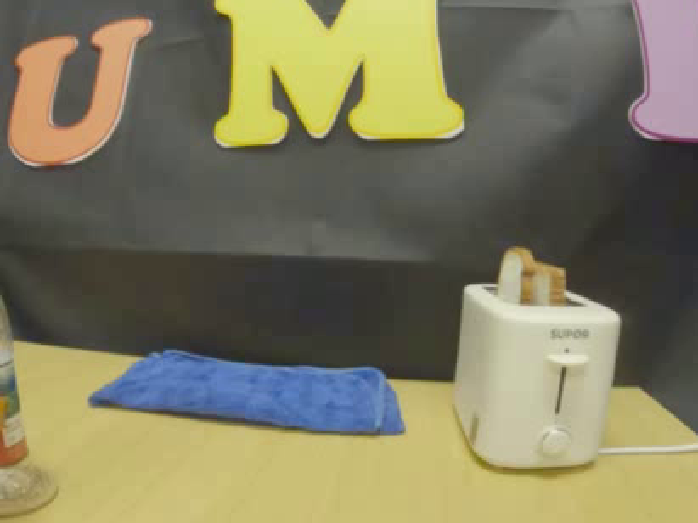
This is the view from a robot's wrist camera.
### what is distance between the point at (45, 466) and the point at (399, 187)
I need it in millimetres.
I get 565 millimetres.

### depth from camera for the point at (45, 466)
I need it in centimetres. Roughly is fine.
It's roughly 42 centimetres from the lens.

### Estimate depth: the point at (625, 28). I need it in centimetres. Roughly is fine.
It's about 61 centimetres away.

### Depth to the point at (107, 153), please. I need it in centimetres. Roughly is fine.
Somewhere near 90 centimetres.

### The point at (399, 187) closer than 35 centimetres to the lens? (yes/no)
No

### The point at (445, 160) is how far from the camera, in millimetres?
Maybe 714 millimetres.

